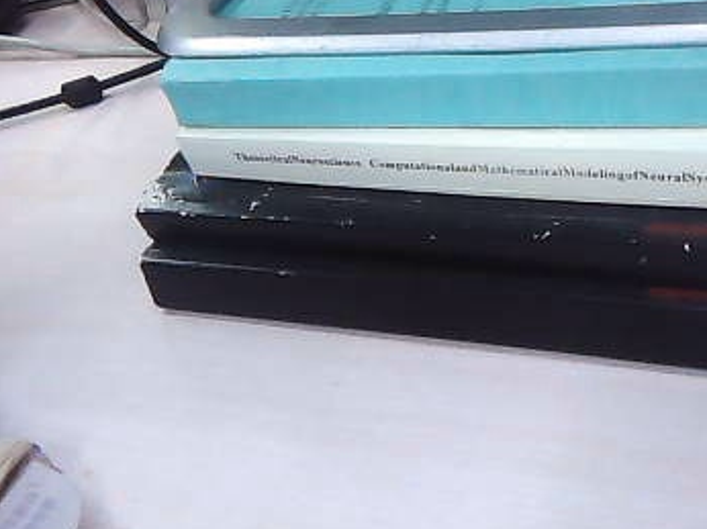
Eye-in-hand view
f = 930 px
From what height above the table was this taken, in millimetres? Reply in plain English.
The camera is at 258 mm.
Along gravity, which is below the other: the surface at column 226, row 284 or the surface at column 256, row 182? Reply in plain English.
The surface at column 226, row 284 is lower.
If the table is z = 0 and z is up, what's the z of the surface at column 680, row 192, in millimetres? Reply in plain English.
Its height is 54 mm.
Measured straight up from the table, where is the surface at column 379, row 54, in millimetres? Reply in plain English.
Its height is 96 mm.
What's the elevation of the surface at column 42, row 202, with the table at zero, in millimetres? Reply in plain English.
Its height is 0 mm.
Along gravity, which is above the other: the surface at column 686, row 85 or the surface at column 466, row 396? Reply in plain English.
It's the surface at column 686, row 85.
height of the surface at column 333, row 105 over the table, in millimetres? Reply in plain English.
It's 81 mm up.
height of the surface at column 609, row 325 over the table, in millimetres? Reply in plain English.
It's 16 mm up.
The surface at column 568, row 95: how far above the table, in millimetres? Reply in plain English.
It's 84 mm up.
